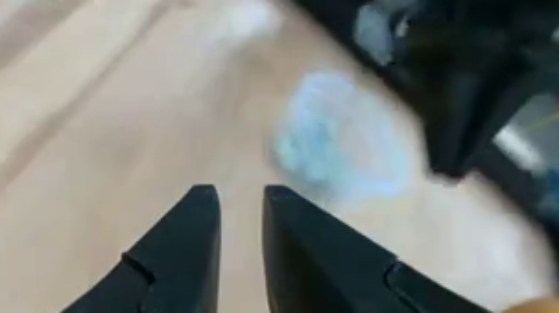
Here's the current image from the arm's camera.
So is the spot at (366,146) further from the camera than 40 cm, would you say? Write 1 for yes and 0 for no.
1
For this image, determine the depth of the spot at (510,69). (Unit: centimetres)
31.9
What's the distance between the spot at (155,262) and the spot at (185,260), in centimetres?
0.4
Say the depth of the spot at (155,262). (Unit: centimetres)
7.3
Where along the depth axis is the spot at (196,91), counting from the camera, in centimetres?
43.6
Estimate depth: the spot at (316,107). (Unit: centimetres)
46.7
